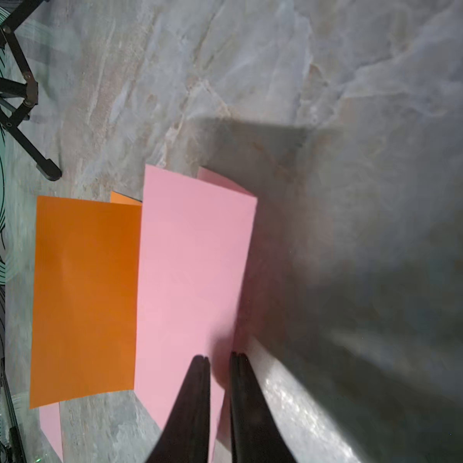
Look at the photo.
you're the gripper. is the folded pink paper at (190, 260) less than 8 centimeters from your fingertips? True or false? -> True
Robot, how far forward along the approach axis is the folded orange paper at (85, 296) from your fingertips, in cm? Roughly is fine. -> ~5 centimeters
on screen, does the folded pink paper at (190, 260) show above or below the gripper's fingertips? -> Above
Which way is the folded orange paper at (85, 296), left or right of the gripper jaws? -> Left
